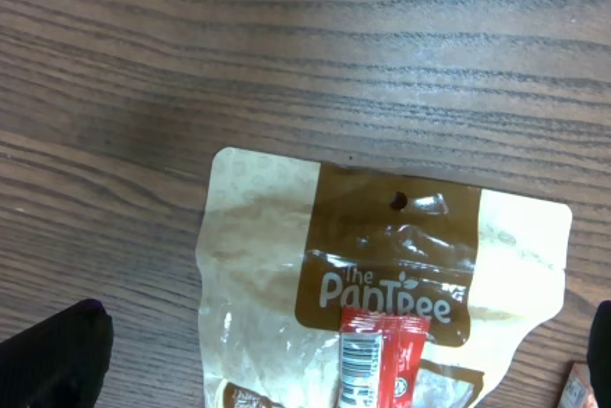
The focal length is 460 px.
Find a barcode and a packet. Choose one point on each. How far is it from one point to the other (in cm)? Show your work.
Barcode: pixel (360, 344), depth ≈ 17.2 cm
Packet: pixel (329, 236), depth ≈ 18.1 cm
Gap in the image plane ≈ 4.1 cm
Depth gap = 18.1 − 17.2 = 0.9 cm
Total distance = √(gap in the image plane² + depth gap²) = √(4.1² + 0.9²) = 4.2 cm
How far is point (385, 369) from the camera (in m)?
0.173
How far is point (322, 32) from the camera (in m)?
0.180
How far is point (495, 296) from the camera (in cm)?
18.5
